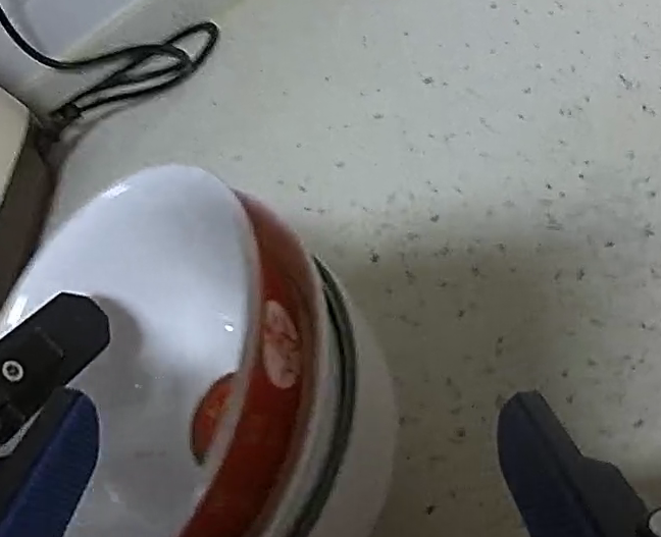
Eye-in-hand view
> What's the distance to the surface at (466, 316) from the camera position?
About 7 inches.
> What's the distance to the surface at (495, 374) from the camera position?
About 7 inches.
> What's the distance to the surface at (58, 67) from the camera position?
About 18 inches.
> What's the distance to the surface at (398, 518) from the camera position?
About 6 inches.
